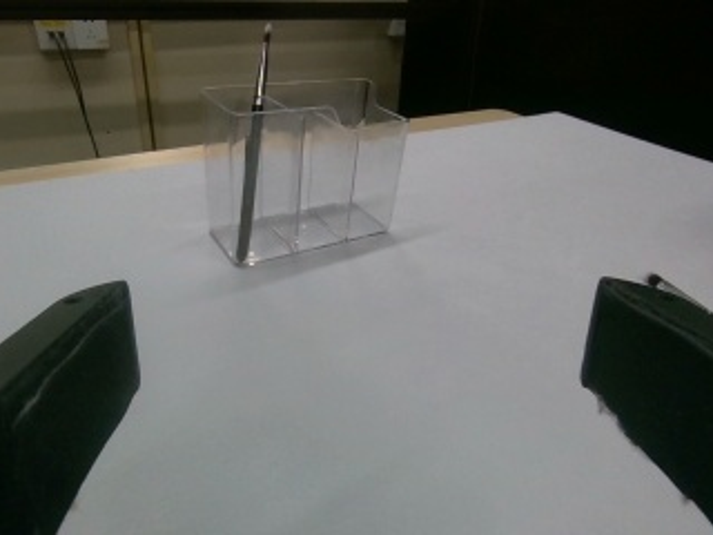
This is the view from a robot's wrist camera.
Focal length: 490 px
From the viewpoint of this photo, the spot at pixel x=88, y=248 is 31.2 cm away.
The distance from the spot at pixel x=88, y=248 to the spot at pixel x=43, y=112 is 121.0 cm.
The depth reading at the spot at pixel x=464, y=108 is 161.6 cm.
